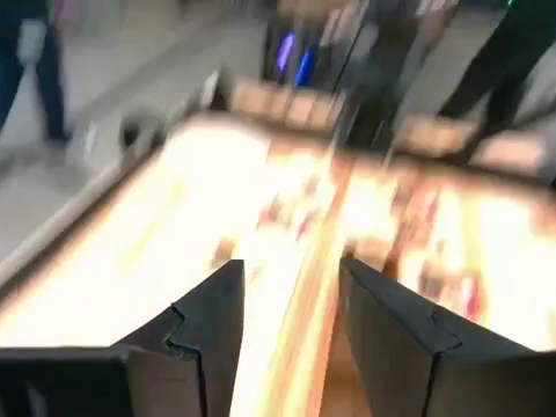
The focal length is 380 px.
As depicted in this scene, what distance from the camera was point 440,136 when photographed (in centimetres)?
81.0

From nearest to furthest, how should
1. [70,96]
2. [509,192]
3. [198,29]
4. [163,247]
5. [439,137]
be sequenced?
[163,247] < [509,192] < [439,137] < [70,96] < [198,29]

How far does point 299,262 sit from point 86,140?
6.820ft

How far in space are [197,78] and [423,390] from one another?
120.37 inches

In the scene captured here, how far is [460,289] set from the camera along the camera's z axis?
518 mm

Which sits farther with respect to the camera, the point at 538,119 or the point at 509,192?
the point at 509,192

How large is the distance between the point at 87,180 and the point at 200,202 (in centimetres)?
157.2

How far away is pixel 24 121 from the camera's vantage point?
2.267m

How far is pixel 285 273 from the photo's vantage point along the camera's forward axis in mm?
513

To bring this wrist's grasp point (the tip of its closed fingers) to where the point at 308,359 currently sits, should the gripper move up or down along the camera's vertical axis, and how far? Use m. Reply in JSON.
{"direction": "down", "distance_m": 0.151}

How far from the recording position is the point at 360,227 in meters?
0.595

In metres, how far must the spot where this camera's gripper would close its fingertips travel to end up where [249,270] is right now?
0.408

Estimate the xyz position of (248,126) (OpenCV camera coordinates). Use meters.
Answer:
(-0.063, -0.171, 0.788)

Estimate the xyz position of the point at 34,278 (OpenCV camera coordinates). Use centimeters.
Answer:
(-31.3, 9.0, 46.4)

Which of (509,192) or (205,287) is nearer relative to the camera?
(205,287)

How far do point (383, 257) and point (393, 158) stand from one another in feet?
0.879

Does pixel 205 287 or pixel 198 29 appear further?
pixel 198 29

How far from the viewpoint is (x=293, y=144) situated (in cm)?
76.5

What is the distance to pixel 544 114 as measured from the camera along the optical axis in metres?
0.644

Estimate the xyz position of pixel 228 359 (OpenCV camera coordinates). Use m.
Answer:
(-0.011, 0.033, 0.081)

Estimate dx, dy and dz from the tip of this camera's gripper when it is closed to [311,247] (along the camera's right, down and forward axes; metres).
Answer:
(0.043, 0.037, 0.443)

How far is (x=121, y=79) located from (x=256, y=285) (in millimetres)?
2780

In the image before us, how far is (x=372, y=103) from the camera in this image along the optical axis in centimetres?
68.1

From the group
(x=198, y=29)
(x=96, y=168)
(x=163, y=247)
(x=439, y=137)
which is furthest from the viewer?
(x=198, y=29)

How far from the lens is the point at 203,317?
69mm

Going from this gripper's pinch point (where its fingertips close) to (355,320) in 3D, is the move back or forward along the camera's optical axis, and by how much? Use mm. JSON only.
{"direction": "back", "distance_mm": 17}

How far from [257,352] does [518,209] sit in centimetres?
52.8
